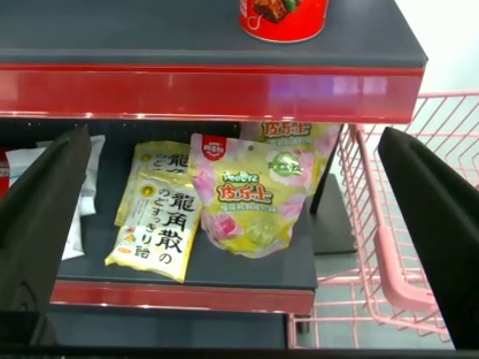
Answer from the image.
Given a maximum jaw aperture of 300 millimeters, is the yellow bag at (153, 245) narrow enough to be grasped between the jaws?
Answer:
Yes.
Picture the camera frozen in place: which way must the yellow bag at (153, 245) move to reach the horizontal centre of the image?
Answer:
Right.
